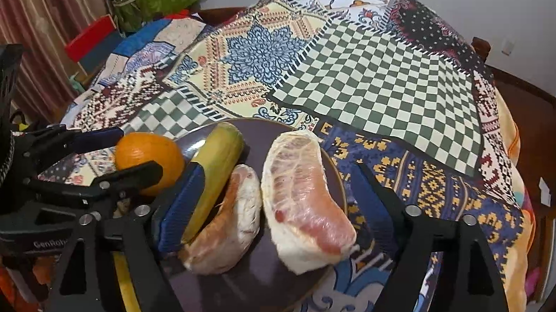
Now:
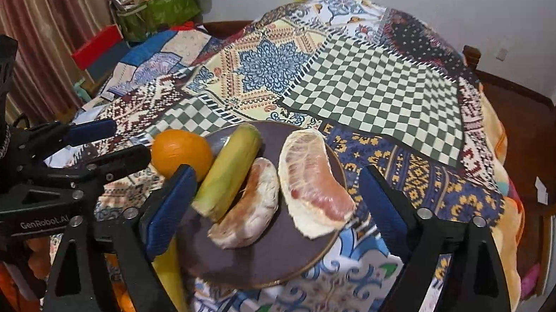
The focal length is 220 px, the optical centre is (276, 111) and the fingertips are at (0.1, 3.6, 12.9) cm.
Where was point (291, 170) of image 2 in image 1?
[277, 184]
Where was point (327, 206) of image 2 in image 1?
[320, 234]
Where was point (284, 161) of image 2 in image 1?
[269, 171]
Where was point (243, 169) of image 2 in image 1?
[220, 180]
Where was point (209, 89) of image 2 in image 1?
[191, 81]
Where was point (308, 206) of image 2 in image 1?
[296, 233]
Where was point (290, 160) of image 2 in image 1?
[276, 171]
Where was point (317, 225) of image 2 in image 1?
[306, 257]
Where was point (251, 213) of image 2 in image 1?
[226, 236]
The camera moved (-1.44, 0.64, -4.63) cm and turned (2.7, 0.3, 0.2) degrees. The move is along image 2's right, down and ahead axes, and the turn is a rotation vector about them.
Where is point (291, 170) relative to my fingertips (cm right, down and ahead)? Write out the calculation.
Same point in image 1: (277, 184)
Lens distortion: small
Without the rotation = (277, 184) rotated by (-2.7, -0.3, -0.2) degrees = (276, 196)
Disparity in y = 196 − 170 = 26 px
Pixels from centre = 196 − 111 = 85 px
Depth = (focal length × move down − pixels from centre × move ahead) / disparity = (220 × 0.64 − 85 × (-4.63)) / 26 = (140.8 − (-393.55)) / 26 = 534.35 / 26 = 20.6 cm
Right of the camera ≈ 1.5 cm
Down from the camera ≈ 5.8 cm
From the fingertips = (right, down, depth) − fingertips = (1.5, 5.8, 20.6) − (0.1, 3.6, 12.9) = (1.4, 2.2, 7.7) cm
Is that point where the fingertips would close? no
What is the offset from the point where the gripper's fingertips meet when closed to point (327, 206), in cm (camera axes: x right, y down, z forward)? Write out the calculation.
Same point in image 1: (320, 234)
Lens distortion: too large to triangulate
Estimated depth ≈ 16.6 cm
Right of the camera ≈ 4.2 cm
Down from the camera ≈ 7.9 cm
From the fingertips = (right, down, depth) − fingertips = (4.2, 7.9, 16.6) − (0.1, 3.6, 12.9) = (4.1, 4.3, 3.7) cm
Is that point where the fingertips would close? no
